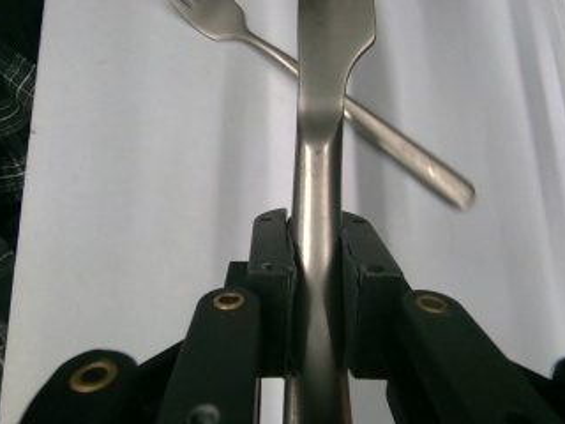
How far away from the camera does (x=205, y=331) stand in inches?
2.43

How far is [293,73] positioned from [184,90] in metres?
0.052

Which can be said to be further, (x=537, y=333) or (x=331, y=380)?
(x=537, y=333)

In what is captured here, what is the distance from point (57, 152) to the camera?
16.8 cm

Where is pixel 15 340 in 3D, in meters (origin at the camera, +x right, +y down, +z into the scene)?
(-0.107, 0.051, 0.149)

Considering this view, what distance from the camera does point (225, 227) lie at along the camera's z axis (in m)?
0.164

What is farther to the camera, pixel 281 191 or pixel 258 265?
pixel 281 191

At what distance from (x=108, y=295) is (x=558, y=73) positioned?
22.9cm

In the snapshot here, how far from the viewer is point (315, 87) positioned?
10.1 cm

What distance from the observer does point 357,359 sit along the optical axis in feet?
0.247

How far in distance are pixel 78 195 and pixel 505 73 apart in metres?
0.205

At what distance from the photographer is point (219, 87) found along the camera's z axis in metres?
0.178

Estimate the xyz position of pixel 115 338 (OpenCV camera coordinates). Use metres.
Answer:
(-0.067, 0.051, 0.152)

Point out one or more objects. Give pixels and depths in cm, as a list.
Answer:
- knife (320, 177): 9.5 cm

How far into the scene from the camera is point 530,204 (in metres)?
0.171

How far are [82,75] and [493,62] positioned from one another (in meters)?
0.196

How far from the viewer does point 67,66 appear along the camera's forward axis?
0.178 m

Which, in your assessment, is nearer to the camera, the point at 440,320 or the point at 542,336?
the point at 440,320
